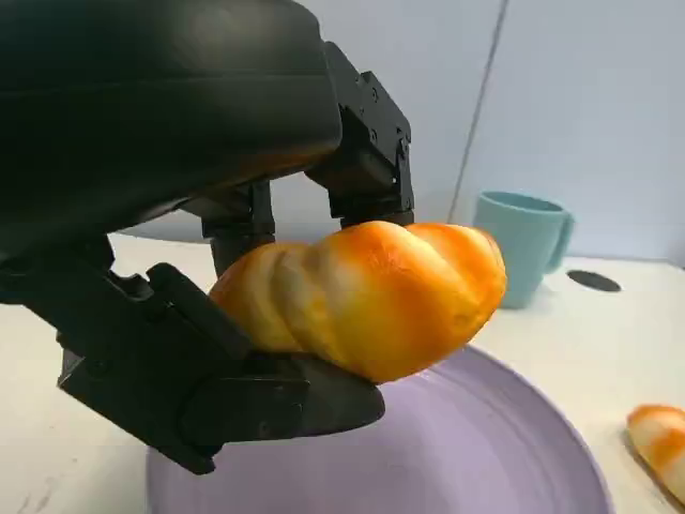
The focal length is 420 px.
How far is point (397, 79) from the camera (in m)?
0.420
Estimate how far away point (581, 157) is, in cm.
49.5
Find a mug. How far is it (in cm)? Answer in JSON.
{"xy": [523, 245], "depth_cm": 36.5}
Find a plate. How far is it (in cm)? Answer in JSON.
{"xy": [482, 449], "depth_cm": 22.0}
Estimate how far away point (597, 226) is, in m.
0.547
